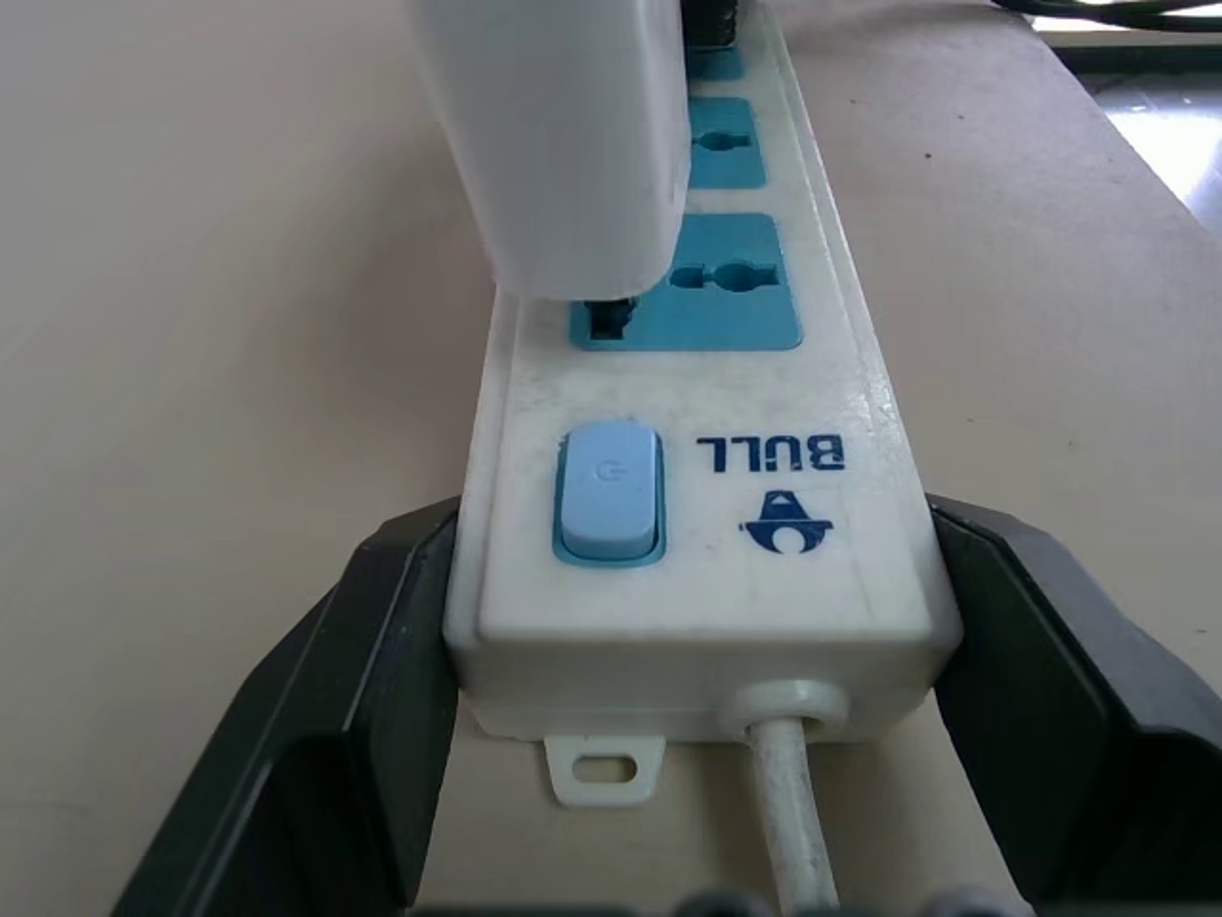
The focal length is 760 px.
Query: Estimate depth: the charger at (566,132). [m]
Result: 0.074 meters
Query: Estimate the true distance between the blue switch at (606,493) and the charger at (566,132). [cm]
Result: 3.8 centimeters
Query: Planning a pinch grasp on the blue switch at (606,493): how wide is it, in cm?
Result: 1.2 centimeters
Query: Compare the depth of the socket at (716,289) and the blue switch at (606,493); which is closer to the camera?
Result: the blue switch
